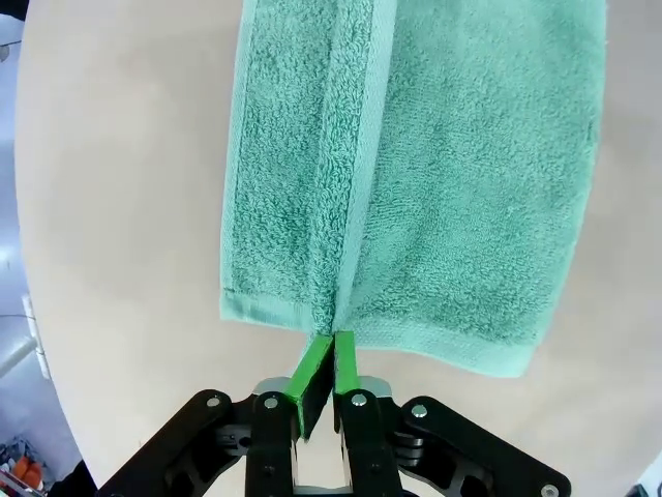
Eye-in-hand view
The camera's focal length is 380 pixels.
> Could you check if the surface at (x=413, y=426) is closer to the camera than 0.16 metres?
yes
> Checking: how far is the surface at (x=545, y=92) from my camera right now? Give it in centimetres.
It's 14 centimetres away.
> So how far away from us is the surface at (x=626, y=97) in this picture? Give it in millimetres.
Roughly 143 millimetres.
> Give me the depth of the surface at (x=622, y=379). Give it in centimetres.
It's about 20 centimetres away.
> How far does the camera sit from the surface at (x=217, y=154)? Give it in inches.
7 inches, roughly.
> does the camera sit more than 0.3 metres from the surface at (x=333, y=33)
no
